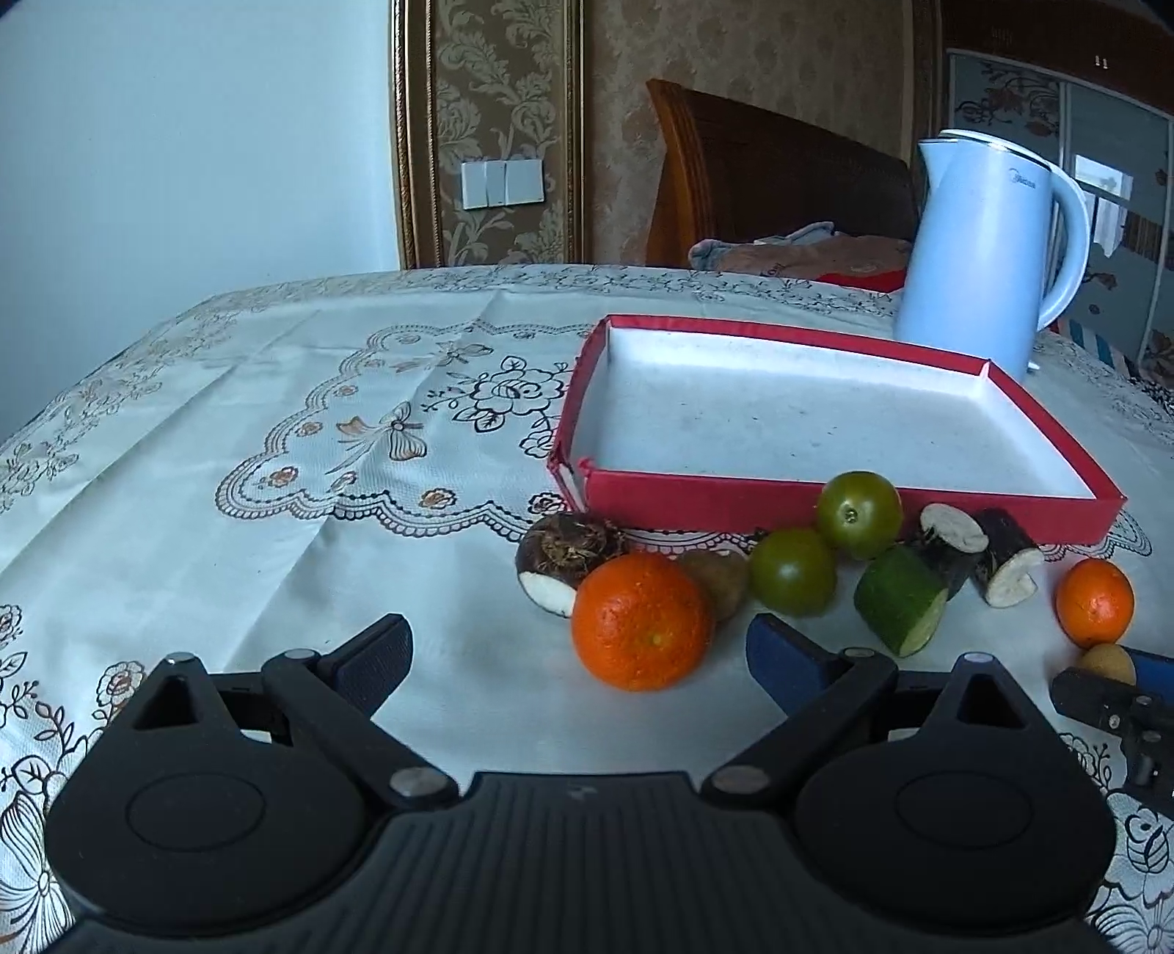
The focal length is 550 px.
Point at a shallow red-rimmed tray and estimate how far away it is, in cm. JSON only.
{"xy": [715, 425], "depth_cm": 30.8}
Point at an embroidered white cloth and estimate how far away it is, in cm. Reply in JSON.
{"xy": [295, 465], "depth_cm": 27.9}
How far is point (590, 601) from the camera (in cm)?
16.0
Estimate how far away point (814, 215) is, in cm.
145.2
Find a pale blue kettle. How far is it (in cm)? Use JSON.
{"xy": [976, 296], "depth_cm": 37.1}
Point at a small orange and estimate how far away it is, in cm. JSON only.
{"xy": [642, 621], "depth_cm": 15.4}
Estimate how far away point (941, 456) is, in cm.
28.3
